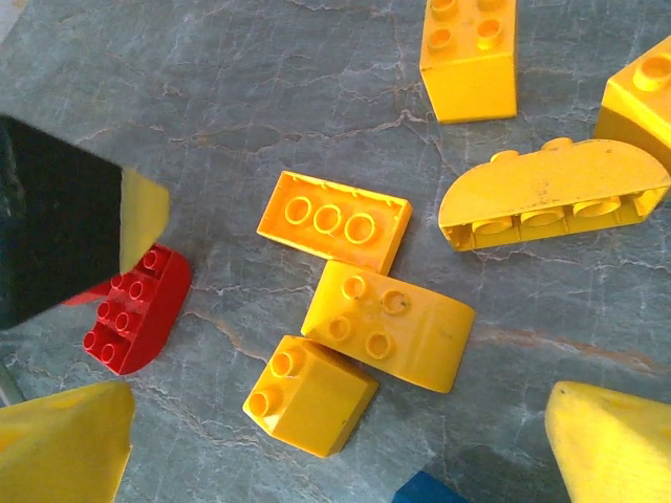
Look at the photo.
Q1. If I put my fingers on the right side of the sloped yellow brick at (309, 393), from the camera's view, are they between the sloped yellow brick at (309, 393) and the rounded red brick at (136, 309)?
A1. no

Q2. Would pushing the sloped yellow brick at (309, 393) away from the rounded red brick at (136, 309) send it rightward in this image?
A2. yes

